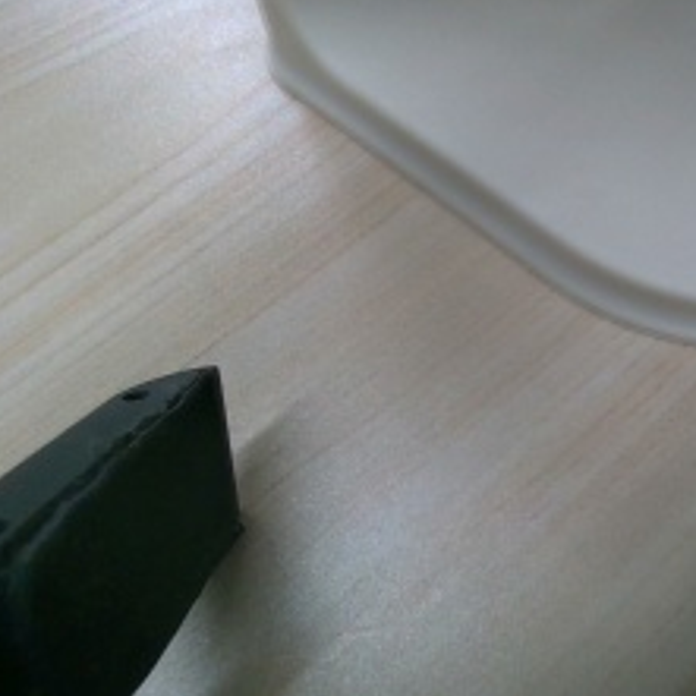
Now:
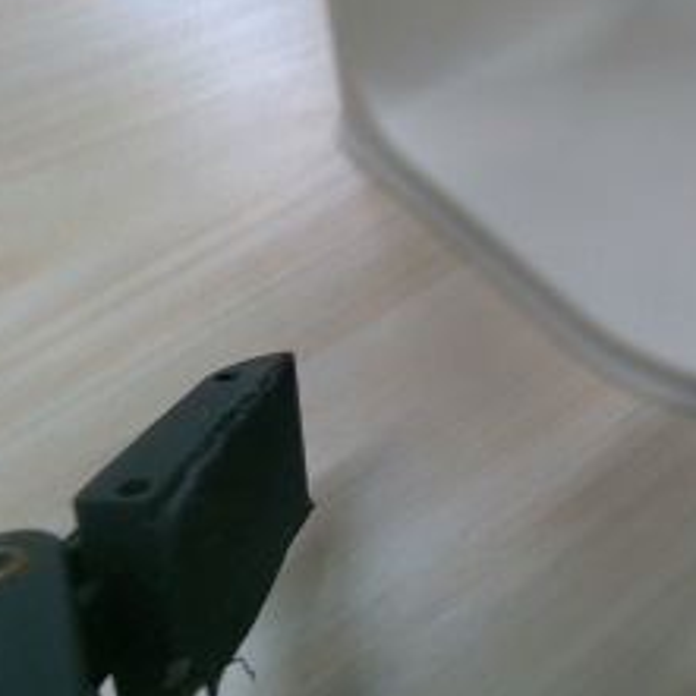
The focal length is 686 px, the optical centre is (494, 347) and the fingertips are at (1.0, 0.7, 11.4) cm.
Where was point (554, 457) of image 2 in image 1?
[540, 404]
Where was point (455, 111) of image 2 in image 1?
[392, 21]
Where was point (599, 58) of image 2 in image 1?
out of view
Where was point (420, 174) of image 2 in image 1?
[360, 99]
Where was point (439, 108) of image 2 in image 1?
[373, 22]
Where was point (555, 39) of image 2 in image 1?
out of view
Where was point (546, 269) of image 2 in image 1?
[513, 190]
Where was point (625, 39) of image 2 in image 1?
out of view
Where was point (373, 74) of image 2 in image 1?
out of view
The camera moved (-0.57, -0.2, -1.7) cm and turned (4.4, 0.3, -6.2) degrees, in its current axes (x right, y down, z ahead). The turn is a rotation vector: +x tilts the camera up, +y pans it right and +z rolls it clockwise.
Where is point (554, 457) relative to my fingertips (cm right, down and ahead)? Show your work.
In image 1: (540, 404)
Lens distortion: small
With the camera's turn undone = (540, 404) rotated by (-4.4, -0.3, 6.2) degrees = (527, 462)
Parallax in x = 527 - 554 = -27 px
Pixels from centre = 527 - 494 = 33 px
Depth = (focal length · move right - pixels from centre · move ahead) / parallax = (686 · (-0.57) - 33 · (-1.7)) / (-27) = (-391.02 - (-56.1)) / (-27) = -334.92 / (-27) = 12.4 cm
Right of the camera = (x - centre x) · depth / focal length = (554 - 494) · 12.4 / 686 = 1.1 cm
Down from the camera = (y - centre y) · depth / focal length = (457 - 347) · 12.4 / 686 = 2.0 cm
From the fingertips = (right, down, depth) - fingertips = (1.1, 2.0, 12.4) - (1.0, 0.7, 11.4) = (0.1, 1.3, 1.0) cm
Between the fingers? maybe
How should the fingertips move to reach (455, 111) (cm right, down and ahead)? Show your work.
In image 1: (392, 21)
Lens distortion: small
With the camera's turn undone = (392, 21) rotated by (-4.4, -0.3, 6.2) degrees = (424, 74)
Parallax in y = 74 - 111 = -37 px
Pixels from centre = 74 - 347 = -273 px
Depth = (focal length · move down - pixels from centre · move ahead) / parallax = (686 · (-0.2) - (-273) · (-1.7)) / (-37) = (-137.2 - 464.1) / (-37) = -601.3 / (-37) = 16.3 cm
Right of the camera = (x - centre x) · depth / focal length = (455 - 494) · 16.3 / 686 = -0.9 cm
Down from the camera = (y - centre y) · depth / focal length = (111 - 347) · 16.3 / 686 = -5.6 cm
From the fingertips = (right, down, depth) - fingertips = (-0.9, -5.6, 16.3) - (1.0, 0.7, 11.4) = (-1.9, -6.3, 4.9) cm
Between the fingers? no
